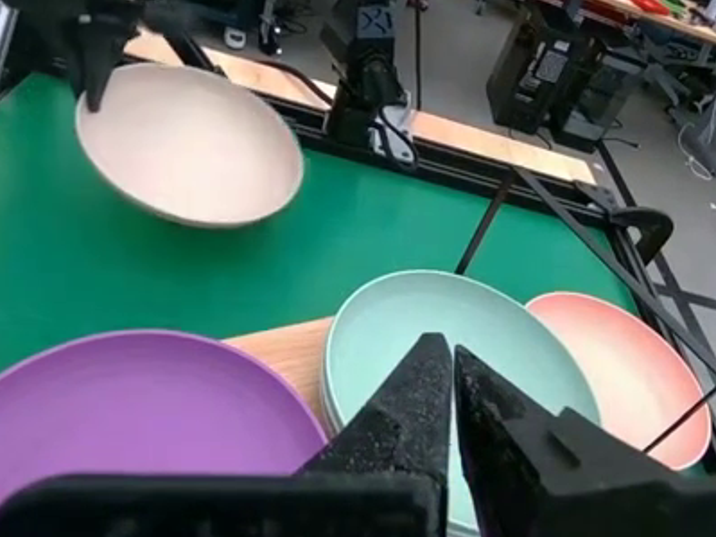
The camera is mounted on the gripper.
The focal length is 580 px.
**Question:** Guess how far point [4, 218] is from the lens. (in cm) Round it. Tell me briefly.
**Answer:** Looks like 48 centimeters.

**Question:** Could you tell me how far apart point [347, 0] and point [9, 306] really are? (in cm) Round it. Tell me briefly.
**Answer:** Estimated: 41 centimeters.

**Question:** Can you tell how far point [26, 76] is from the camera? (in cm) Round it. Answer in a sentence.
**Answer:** The depth is 62 centimeters.

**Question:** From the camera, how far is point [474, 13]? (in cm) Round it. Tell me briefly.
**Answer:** Estimated at 420 centimeters.

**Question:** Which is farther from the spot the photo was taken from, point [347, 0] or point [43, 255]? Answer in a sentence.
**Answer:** My answer is point [347, 0].

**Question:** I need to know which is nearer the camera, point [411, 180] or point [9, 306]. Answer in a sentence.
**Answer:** Point [9, 306] is closer.

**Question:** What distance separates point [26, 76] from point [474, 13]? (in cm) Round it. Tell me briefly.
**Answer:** About 413 centimeters, straight-line.

